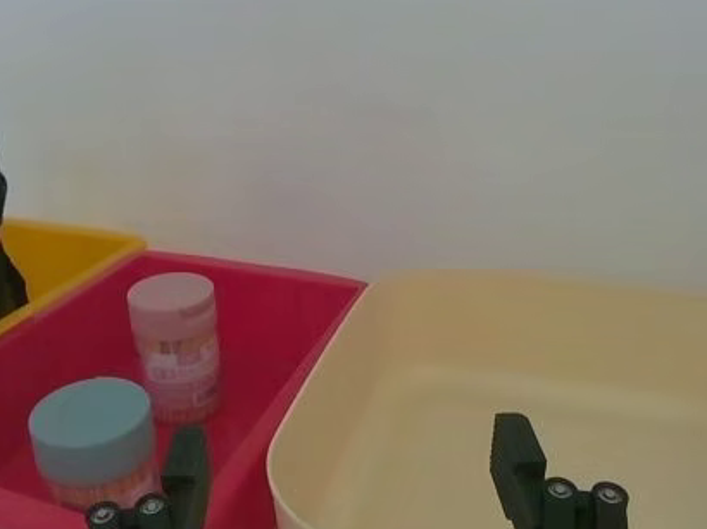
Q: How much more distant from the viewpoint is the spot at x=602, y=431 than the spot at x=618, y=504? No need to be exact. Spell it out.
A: Two hundred fifty-eight millimetres.
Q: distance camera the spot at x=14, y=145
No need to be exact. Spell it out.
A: Five hundred ninety-three millimetres.
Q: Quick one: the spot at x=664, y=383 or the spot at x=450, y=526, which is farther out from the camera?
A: The spot at x=664, y=383.
